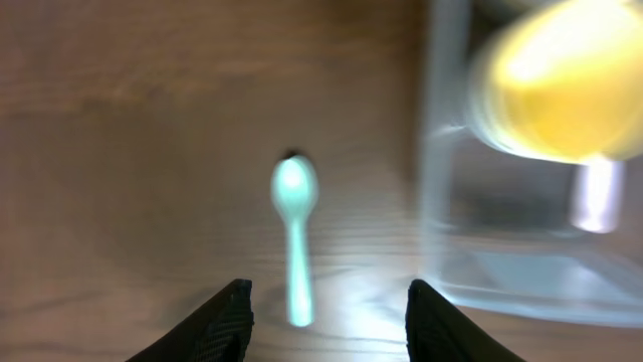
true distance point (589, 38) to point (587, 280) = 23.8 cm
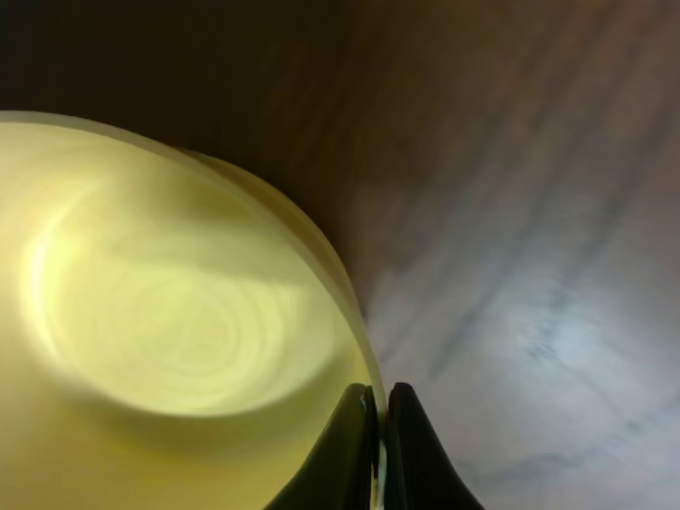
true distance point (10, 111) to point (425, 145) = 10.3 cm
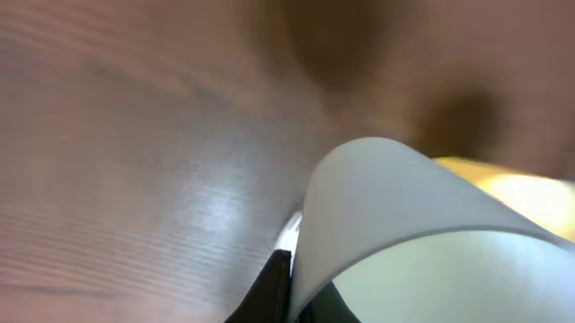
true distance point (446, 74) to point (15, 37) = 31.6 cm
